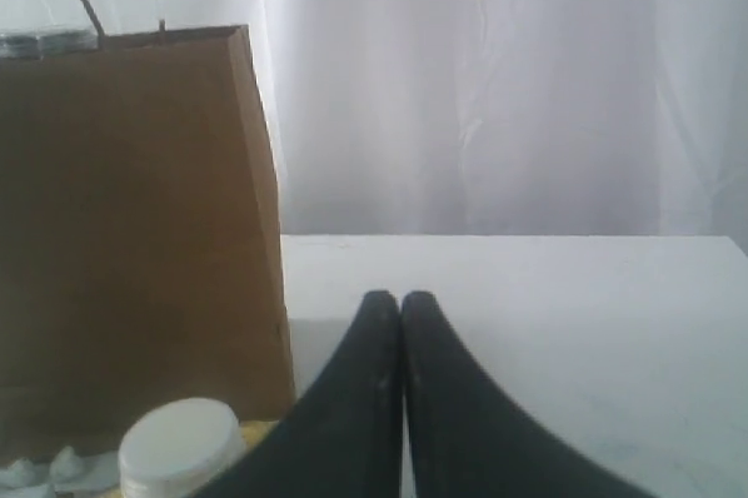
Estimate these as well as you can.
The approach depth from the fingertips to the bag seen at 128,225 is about 10.2 in.
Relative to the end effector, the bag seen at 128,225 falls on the left.
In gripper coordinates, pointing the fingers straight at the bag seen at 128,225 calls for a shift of 6.4 in to the left and 3.7 in down.
